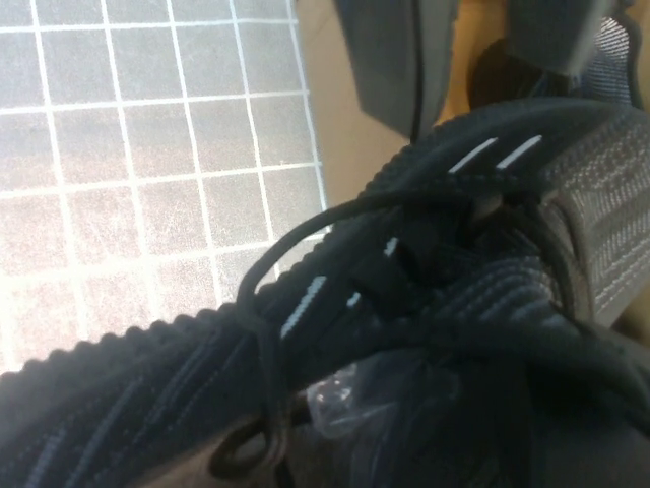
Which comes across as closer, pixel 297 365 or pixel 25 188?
pixel 297 365

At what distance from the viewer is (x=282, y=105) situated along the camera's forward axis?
1.315 feet

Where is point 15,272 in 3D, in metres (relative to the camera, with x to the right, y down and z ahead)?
(-0.166, 0.012, 0.340)

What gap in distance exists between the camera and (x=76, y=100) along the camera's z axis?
1.182 feet

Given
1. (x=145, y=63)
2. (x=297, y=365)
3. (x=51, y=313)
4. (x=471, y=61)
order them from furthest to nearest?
(x=471, y=61) → (x=145, y=63) → (x=51, y=313) → (x=297, y=365)

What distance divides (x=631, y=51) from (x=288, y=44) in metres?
0.213

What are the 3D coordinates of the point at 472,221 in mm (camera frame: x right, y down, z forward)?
(31, -6, 123)

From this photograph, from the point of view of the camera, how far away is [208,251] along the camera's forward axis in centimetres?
37.5

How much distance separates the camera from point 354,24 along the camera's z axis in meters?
0.130

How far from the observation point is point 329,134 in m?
0.379

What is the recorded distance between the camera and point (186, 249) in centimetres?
37.1

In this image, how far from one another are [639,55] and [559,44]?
0.284m

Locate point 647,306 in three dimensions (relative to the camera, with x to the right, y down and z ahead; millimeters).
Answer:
(226, 38, 421)

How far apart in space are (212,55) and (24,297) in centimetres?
18.4

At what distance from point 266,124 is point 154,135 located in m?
0.071

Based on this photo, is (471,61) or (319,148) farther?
(471,61)

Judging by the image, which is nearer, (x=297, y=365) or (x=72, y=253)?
(x=297, y=365)

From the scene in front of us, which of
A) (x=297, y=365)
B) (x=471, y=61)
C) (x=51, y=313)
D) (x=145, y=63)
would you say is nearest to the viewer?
(x=297, y=365)

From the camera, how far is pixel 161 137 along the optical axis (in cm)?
37.3

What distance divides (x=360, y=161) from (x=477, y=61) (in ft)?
0.526

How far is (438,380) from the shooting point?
0.346 ft

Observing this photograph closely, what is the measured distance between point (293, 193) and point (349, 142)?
0.064 metres

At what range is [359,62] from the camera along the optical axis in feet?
0.442
